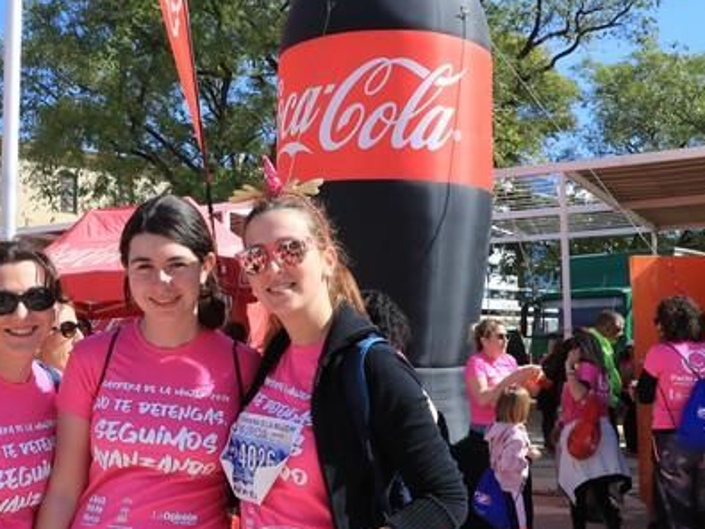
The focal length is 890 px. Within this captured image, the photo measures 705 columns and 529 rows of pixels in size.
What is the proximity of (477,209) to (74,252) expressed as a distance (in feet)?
9.84

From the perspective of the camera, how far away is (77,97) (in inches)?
670

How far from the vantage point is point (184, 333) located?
1951 millimetres

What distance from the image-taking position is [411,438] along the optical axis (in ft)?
5.63

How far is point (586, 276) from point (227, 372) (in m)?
15.6

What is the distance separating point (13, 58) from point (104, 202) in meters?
12.2

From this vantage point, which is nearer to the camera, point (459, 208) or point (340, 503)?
point (340, 503)

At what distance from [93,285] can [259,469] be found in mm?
4528

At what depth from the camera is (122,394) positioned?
6.11ft

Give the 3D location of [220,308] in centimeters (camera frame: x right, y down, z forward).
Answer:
(-31, 10, 206)

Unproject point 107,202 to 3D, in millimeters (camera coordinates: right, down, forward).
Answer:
(-5167, -1308, 18526)

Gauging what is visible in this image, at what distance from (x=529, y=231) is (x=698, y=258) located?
8.81 meters

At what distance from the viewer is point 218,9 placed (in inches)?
657

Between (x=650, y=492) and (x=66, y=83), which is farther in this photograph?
(x=66, y=83)

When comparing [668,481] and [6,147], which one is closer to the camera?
[668,481]

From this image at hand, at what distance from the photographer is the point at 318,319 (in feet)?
6.13

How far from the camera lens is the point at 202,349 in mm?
1965

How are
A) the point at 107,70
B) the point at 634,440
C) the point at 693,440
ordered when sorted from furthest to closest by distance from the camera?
the point at 107,70, the point at 634,440, the point at 693,440

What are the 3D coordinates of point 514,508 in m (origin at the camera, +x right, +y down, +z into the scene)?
(0.96, 1.45, 5.42)

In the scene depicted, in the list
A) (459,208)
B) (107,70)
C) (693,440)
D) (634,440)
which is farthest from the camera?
(107,70)

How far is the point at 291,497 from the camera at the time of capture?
1.75 meters

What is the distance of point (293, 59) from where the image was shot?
6248 millimetres

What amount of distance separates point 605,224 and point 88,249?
10069mm
